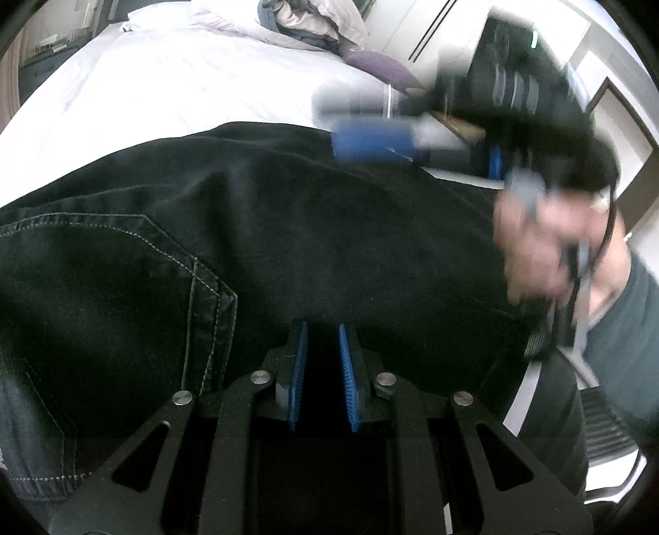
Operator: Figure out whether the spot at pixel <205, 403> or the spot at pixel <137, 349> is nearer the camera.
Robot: the spot at pixel <205, 403>
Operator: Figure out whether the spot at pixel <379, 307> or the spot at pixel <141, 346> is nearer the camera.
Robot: the spot at pixel <141, 346>
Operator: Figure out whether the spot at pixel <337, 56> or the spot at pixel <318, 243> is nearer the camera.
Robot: the spot at pixel <318, 243>
